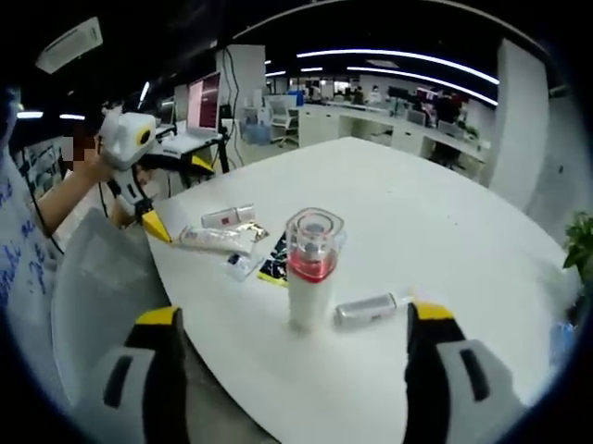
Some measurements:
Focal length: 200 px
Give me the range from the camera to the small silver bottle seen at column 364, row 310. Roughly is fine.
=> approx. 0.22 metres
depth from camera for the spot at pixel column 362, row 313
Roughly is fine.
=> approx. 0.22 metres
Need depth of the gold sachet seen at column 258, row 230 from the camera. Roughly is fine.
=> approx. 0.40 metres
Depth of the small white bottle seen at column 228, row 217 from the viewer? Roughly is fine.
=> approx. 0.40 metres
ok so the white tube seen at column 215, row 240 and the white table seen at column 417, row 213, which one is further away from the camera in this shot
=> the white table
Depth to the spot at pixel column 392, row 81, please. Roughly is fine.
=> approx. 3.82 metres
